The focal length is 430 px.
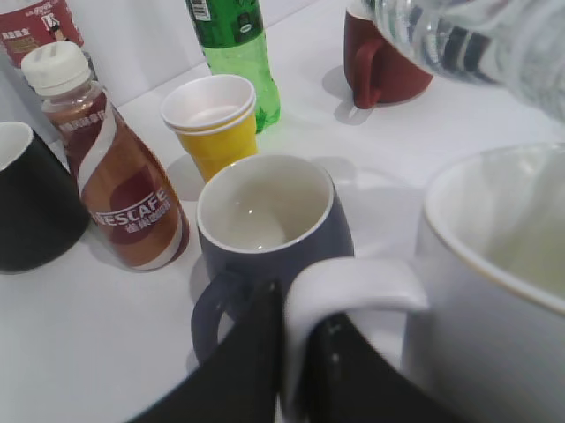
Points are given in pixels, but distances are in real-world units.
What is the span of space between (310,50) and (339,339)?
0.504 metres

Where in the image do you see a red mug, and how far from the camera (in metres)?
[379,62], 0.396 metres

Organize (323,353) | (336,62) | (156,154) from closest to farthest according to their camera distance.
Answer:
1. (323,353)
2. (156,154)
3. (336,62)

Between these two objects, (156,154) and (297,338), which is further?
(156,154)

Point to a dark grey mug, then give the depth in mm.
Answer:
(269, 220), 286 mm

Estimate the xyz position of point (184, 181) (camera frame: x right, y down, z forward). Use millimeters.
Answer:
(-89, -13, 396)

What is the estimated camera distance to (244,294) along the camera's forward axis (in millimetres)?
221

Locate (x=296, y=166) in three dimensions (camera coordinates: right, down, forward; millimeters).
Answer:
(8, -18, 261)

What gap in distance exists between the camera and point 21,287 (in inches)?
13.06

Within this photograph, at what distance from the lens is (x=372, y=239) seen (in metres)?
0.308

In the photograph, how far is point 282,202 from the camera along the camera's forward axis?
27.7 centimetres

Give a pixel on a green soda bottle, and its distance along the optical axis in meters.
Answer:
(234, 49), 0.375 meters

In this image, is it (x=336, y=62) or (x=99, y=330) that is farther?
(x=336, y=62)

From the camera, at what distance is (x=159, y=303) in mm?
298

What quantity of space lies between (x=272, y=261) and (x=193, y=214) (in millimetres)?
164

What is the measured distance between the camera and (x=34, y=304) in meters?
0.317

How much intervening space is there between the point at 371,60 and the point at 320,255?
0.229 meters

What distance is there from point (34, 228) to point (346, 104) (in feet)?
0.980

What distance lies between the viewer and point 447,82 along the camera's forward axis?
0.436 m

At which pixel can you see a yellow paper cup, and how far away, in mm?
(211, 123), 306 mm

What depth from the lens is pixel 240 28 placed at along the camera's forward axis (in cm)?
36.4
